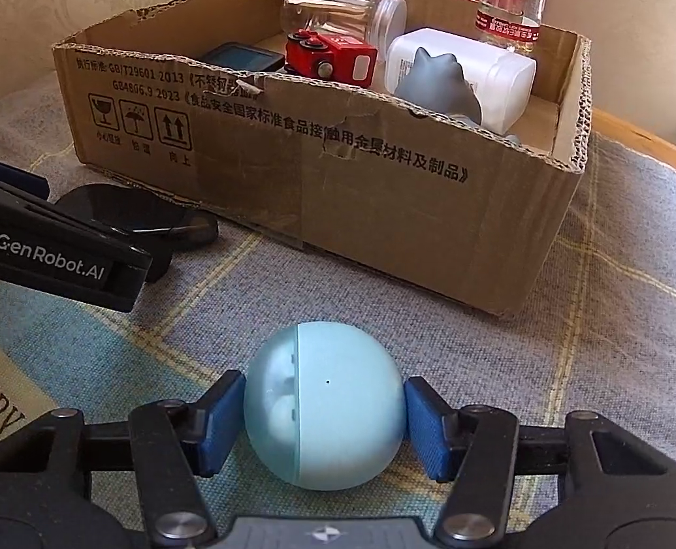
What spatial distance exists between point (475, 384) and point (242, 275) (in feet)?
0.34

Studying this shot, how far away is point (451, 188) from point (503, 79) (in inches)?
5.27

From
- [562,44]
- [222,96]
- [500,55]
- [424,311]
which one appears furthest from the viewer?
[562,44]

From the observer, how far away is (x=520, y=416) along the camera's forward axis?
164 millimetres

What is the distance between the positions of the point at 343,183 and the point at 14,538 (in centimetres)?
15.7

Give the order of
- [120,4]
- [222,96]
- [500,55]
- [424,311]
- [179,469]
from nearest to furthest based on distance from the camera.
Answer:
1. [179,469]
2. [222,96]
3. [424,311]
4. [500,55]
5. [120,4]

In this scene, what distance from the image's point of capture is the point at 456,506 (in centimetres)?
6.2

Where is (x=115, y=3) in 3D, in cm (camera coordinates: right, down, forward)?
(-22.2, -27.4, 39.8)

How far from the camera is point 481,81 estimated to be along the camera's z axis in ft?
0.84

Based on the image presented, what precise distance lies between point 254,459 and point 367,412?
0.161ft

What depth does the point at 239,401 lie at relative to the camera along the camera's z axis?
125mm

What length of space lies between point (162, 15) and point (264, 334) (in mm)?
216

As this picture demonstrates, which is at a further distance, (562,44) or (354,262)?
(562,44)

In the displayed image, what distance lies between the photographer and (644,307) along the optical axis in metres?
0.21

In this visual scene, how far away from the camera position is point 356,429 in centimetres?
11.9

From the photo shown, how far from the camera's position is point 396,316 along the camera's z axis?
0.639 ft

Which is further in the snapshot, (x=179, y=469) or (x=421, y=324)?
(x=421, y=324)

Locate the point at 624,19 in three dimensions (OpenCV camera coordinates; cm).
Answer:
(77.8, -68.3, 101.3)

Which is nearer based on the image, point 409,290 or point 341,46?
point 409,290

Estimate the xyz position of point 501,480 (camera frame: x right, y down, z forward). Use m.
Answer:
(0.025, 0.032, 0.068)

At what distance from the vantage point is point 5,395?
15.1 cm

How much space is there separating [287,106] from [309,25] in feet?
0.76

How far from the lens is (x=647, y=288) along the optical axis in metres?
0.22
